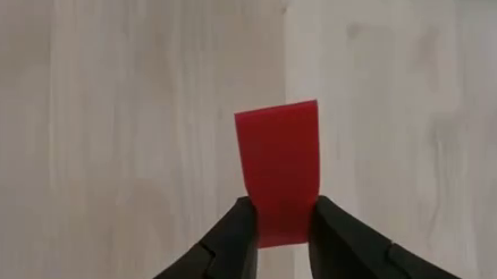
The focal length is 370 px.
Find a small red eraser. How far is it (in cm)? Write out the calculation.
Pixel: (276, 163)
Opposite edges: (244, 180), (319, 170)
Size in pixels = √((319 - 244)² + (180 - 170)²) = 76 px
Real size ≈ 2.0 cm
Depth = focal length × real size / size in pixels = 370 × 2.0 / 76 = 9.7 cm
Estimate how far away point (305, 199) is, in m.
0.099
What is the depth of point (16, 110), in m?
0.195
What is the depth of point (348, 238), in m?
0.076
